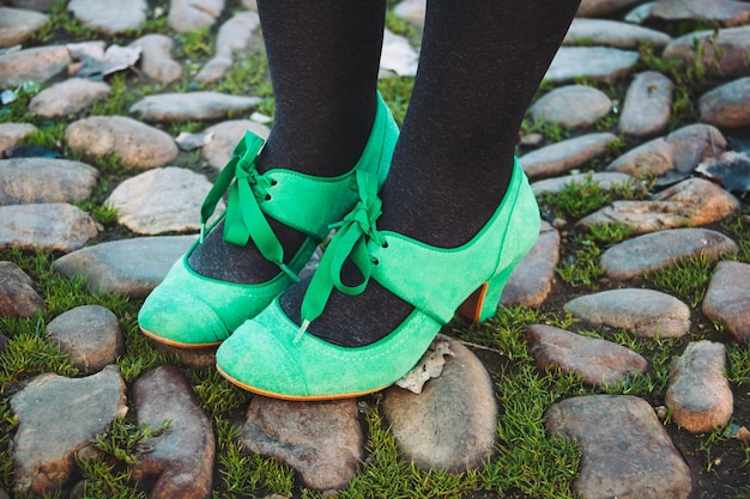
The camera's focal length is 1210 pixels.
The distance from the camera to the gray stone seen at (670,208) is 97.3 centimeters.
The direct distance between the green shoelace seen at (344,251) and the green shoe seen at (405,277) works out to 4.2 centimeters.
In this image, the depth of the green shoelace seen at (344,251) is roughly 75.5 centimeters.
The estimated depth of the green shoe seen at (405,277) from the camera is 76.4 centimeters.
